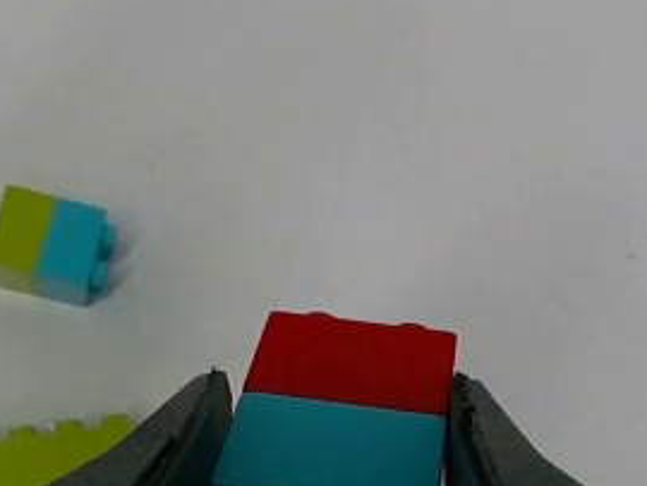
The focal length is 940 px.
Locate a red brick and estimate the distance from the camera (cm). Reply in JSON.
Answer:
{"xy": [355, 362], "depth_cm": 14.3}

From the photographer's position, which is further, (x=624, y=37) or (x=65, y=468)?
(x=624, y=37)

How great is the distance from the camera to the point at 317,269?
408 millimetres

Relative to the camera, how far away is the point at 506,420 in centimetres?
12.0

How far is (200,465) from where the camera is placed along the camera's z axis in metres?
0.117

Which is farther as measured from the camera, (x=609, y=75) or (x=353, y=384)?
(x=609, y=75)

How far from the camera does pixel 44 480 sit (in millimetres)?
326

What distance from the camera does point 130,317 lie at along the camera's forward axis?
0.383 metres

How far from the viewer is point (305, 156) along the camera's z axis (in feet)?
1.393

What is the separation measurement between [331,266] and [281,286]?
24mm

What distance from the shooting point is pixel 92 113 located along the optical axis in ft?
1.341

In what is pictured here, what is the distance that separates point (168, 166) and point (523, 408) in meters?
0.187

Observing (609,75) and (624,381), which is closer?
(624,381)

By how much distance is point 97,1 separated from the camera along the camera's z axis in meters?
0.428

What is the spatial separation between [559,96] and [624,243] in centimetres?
8.1

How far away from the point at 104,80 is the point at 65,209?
3.16 inches

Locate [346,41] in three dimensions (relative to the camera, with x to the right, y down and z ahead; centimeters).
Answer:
(1.1, -9.5, 45.0)

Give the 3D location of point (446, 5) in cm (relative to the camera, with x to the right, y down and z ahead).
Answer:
(6.2, -11.8, 47.0)
